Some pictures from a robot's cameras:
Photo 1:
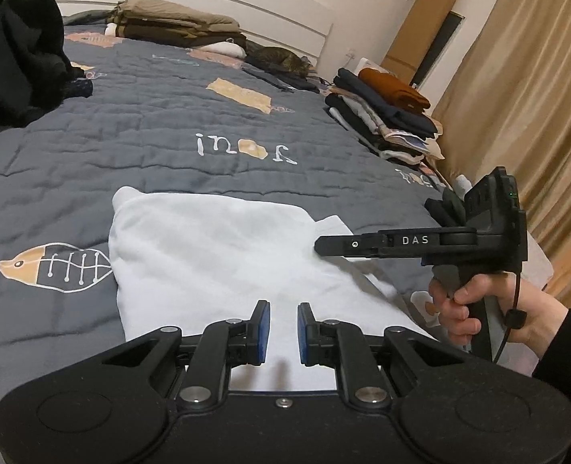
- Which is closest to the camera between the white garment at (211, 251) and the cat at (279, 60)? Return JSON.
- {"value": "white garment"}
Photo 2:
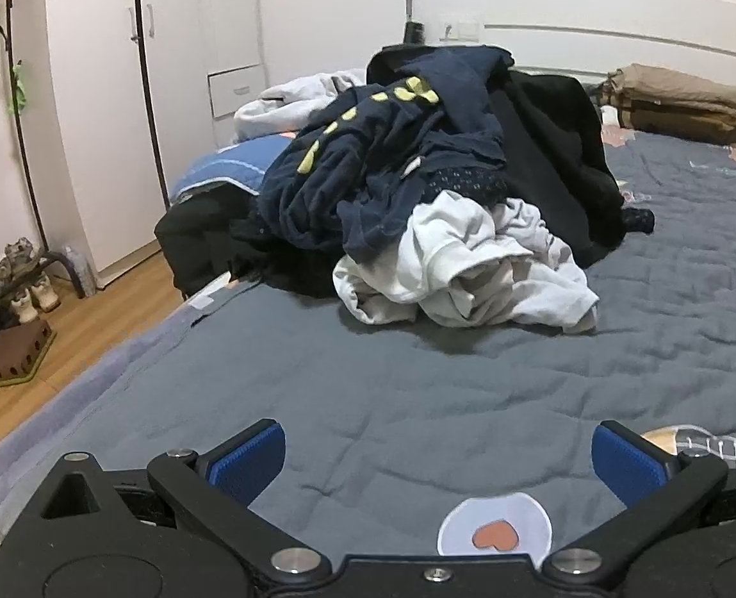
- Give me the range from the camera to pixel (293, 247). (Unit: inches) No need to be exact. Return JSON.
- {"value_in": 23}
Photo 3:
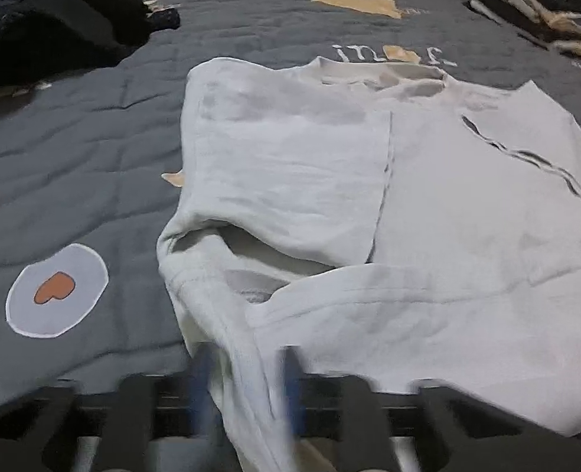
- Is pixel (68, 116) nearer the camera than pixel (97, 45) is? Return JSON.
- {"value": true}
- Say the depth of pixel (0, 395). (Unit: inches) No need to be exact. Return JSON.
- {"value_in": 7}
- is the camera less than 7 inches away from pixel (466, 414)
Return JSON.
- {"value": true}
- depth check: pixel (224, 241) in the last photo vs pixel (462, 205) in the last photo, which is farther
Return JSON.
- {"value": "pixel (462, 205) in the last photo"}
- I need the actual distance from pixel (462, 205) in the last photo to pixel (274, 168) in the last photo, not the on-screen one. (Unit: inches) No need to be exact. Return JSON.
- {"value_in": 6}
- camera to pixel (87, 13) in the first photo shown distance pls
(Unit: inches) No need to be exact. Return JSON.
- {"value_in": 36}
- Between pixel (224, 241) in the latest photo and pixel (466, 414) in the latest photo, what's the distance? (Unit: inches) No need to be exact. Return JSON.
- {"value_in": 7}
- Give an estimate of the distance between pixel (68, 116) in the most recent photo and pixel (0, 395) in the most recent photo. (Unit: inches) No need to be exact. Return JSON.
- {"value_in": 12}
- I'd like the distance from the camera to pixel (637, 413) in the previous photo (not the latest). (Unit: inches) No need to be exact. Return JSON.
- {"value_in": 13}
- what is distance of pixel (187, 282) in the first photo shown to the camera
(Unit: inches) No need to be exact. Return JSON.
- {"value_in": 8}
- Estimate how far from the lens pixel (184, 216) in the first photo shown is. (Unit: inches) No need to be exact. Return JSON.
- {"value_in": 9}
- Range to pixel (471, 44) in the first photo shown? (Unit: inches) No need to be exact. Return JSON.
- {"value_in": 54}
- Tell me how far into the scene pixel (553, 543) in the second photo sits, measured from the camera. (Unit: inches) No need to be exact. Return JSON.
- {"value_in": 10}
